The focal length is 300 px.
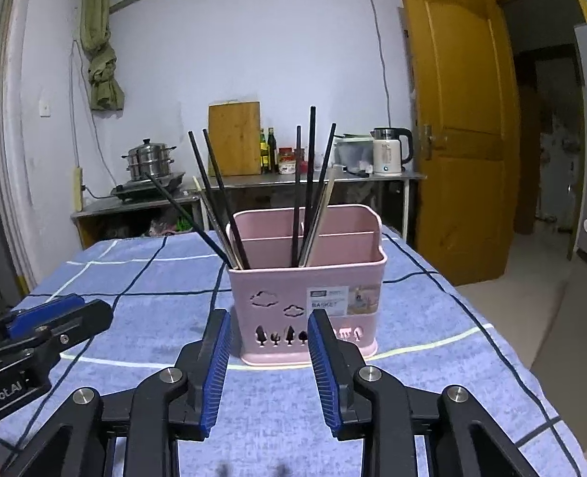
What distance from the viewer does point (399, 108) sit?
5.496 ft

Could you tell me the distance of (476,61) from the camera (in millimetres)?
1253

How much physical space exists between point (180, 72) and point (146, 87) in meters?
0.238

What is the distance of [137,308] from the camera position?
1.252ft

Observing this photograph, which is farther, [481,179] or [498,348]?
[481,179]

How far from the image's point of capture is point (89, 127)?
53.34 inches

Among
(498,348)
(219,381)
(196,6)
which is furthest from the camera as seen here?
(196,6)

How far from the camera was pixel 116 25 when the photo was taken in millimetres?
1309

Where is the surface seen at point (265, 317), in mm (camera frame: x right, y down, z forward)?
(-25, 73, 268)

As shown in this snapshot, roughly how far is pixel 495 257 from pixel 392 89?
1295 mm

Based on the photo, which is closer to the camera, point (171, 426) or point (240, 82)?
point (171, 426)

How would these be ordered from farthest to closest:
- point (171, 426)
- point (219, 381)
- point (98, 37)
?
point (98, 37) > point (219, 381) > point (171, 426)

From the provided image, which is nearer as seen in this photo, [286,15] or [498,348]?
[498,348]

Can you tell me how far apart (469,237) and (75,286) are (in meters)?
1.905

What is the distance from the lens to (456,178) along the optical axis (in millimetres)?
1474

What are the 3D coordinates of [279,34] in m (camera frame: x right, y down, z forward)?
(-0.055, -1.236, 1.484)

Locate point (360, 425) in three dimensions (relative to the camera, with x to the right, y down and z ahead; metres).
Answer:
(0.019, 0.048, 0.064)

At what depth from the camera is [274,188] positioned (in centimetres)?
168.0

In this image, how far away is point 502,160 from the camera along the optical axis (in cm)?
146.9

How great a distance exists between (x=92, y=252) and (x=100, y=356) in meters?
0.429

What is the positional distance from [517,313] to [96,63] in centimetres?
291.2

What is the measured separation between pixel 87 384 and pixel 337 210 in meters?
0.342

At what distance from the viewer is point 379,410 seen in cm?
6.4
